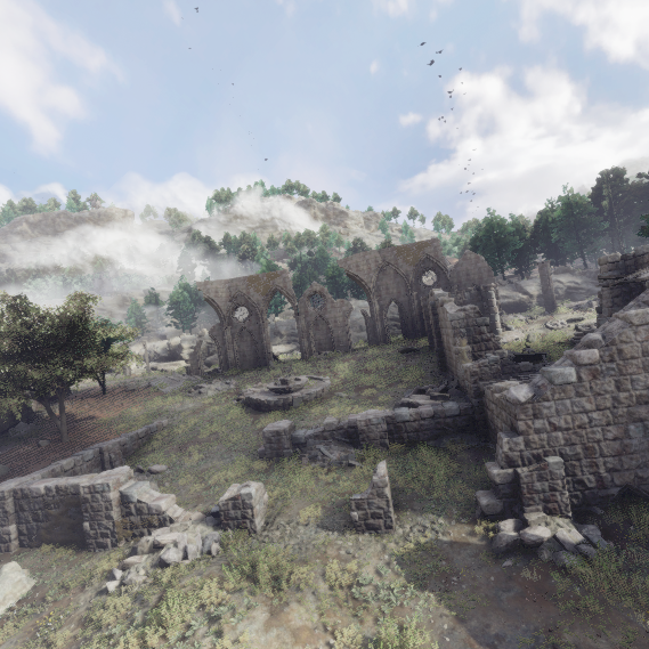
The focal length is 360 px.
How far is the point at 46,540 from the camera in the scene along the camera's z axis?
14.3 meters

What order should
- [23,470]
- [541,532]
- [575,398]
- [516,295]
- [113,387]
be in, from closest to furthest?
1. [541,532]
2. [575,398]
3. [23,470]
4. [113,387]
5. [516,295]

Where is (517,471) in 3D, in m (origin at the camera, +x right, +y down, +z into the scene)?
(5.98, 4.57, 11.33)

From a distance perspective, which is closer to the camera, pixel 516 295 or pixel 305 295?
pixel 305 295

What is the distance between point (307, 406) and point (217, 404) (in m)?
8.07

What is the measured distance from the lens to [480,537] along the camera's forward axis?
1117 cm

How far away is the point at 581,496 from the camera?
11.3 meters

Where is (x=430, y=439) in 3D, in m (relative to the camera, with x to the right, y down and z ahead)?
(4.88, 5.30, 16.78)

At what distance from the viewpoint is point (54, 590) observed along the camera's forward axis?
11977 mm

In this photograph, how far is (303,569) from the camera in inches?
406

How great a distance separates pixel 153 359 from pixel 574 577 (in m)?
58.8

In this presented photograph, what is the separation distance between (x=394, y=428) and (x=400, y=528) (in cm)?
547

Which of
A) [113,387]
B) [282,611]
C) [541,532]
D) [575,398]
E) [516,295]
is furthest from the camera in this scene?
[516,295]

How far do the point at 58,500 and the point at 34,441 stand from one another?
14957mm

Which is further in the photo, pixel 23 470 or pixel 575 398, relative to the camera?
pixel 23 470

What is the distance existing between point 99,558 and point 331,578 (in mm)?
8793

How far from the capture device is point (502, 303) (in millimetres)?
47093

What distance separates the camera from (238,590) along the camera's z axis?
9.58m

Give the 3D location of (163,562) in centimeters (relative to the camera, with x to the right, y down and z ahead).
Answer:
(-498, 740, 1137)

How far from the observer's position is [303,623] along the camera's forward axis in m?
8.94

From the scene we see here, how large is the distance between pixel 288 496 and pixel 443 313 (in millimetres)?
14541

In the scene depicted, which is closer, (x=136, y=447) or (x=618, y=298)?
(x=618, y=298)

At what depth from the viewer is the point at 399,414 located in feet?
55.6
